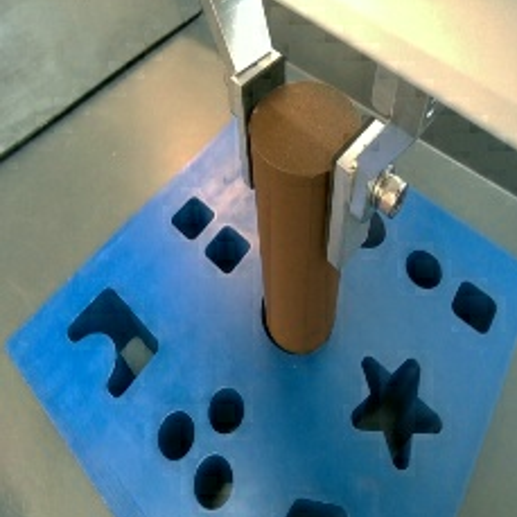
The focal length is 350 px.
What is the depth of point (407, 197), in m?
0.243
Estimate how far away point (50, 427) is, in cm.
22.6
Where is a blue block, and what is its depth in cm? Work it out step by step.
Location: (154, 364)
Opposite edges: (53, 298), (479, 445)
Apparent size = √((479 - 53)² + (445 - 298)²) = 451 px
Physical size ≈ 24.3 cm
Depth = focal length × physical size / apparent size = 350 × 24.3 / 451 = 18.9 cm
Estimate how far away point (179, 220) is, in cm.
24.2
